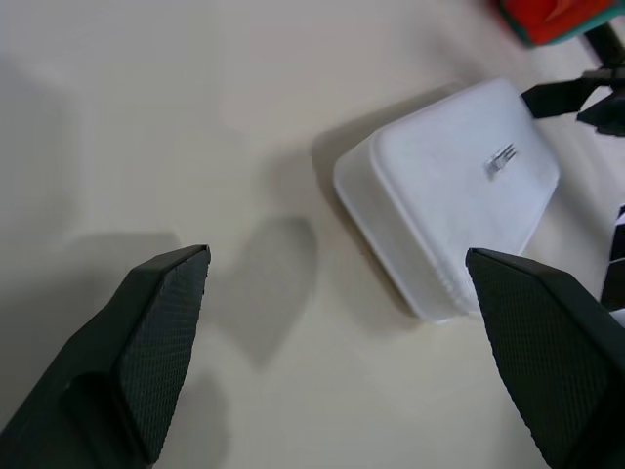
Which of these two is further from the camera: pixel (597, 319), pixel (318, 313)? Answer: Pixel (318, 313).
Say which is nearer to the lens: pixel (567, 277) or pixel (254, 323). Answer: Pixel (567, 277).
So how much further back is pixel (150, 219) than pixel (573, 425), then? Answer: 4.9cm.
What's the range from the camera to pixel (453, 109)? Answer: 17.8cm.
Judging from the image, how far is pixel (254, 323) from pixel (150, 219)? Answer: 4.5cm.
